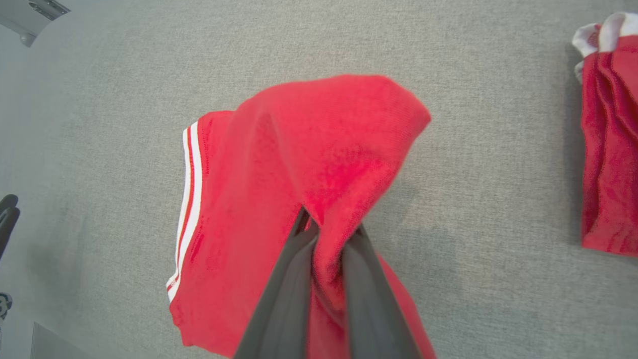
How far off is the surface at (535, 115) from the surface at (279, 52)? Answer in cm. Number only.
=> 21.8
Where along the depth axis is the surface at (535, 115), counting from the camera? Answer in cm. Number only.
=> 17.6
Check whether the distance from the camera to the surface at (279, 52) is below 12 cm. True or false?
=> False.
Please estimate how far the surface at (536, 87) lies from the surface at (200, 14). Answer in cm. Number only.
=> 34.2
